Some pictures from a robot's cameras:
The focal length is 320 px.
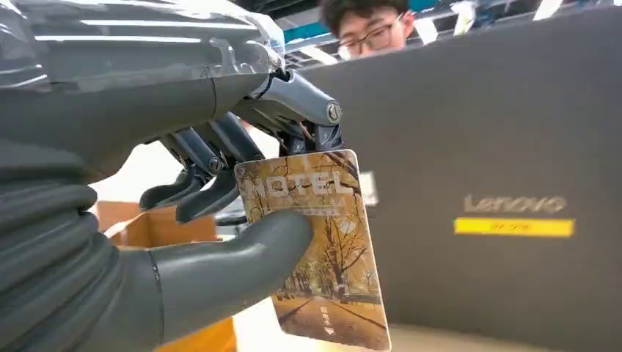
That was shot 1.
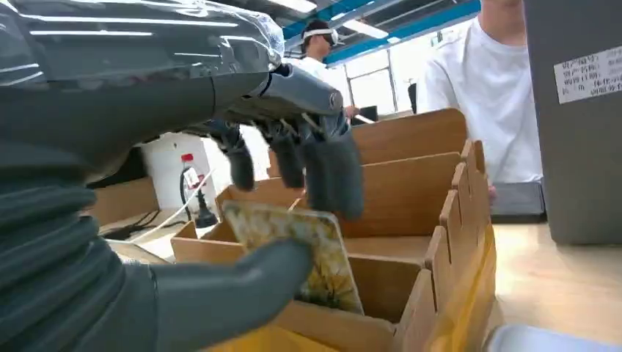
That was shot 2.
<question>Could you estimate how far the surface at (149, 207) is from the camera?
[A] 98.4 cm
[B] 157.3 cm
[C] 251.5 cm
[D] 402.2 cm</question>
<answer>A</answer>
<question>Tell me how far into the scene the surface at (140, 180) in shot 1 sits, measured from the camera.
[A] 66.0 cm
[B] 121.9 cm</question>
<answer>A</answer>
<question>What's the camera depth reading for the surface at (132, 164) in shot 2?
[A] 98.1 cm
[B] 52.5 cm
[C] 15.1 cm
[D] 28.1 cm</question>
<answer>A</answer>
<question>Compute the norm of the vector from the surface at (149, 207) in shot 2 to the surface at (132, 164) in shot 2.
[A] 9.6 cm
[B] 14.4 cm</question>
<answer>B</answer>
